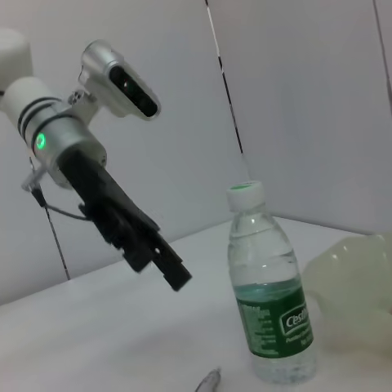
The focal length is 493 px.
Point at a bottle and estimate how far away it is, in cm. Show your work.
Pixel: (270, 315)
Edges: (233, 291), (300, 276)
Size in the image = √((300 − 233)² + (291 − 276)²) = 69 px
True size ≈ 5.9 cm
Distance from the camera = focal length × true size ÷ size in the image = 493 × 5.9 ÷ 69 = 42.2 cm
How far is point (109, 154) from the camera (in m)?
0.918
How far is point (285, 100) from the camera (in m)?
0.809
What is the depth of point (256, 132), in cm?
92.1
